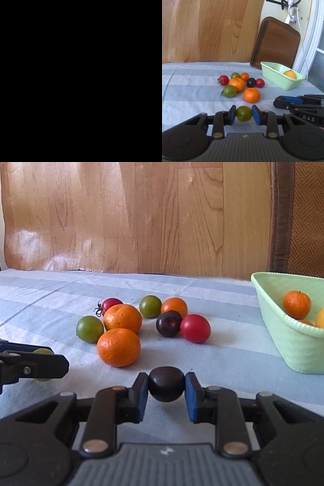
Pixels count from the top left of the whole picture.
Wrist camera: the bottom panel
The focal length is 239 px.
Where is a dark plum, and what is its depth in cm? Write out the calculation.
Pixel: (166, 383)
Edge pixels: (166, 366), (166, 402)
Apparent size = 402 − 366 = 36 px
Actual size ≈ 2.2 cm
Distance from the camera = focal length × actual size / apparent size = 239 × 2.2 / 36 = 14.6 cm
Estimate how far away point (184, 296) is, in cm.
37.0
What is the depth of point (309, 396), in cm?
16.3
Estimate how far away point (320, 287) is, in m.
0.289
